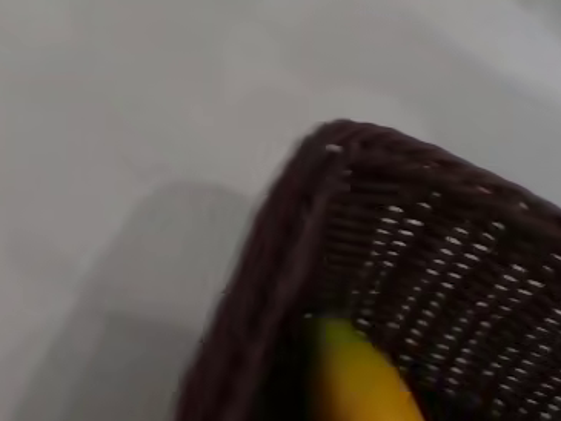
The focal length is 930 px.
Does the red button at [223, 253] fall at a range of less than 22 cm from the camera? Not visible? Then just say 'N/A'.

N/A

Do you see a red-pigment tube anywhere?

no

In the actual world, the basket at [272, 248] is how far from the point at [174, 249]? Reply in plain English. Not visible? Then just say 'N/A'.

13.7 cm or so.

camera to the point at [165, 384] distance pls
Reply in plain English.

Looks like 40.4 cm.

